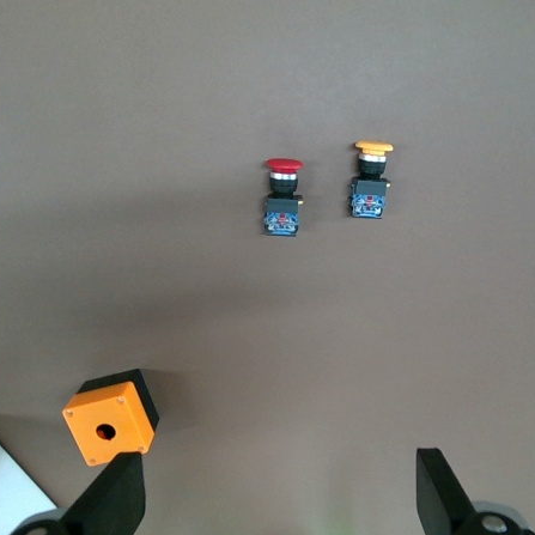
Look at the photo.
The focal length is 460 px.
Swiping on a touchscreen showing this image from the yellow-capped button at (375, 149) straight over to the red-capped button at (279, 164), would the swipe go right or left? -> left
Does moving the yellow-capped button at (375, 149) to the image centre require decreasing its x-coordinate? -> yes
